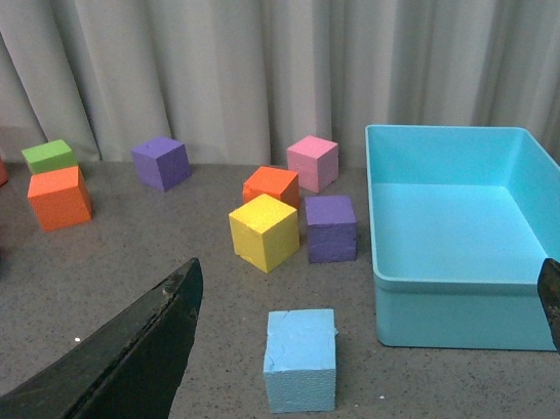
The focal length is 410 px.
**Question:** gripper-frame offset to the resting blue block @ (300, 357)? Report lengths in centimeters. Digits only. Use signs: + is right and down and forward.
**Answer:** (-3.1, 21.8, 13.4)

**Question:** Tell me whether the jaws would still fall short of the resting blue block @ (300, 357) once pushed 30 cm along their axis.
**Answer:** No

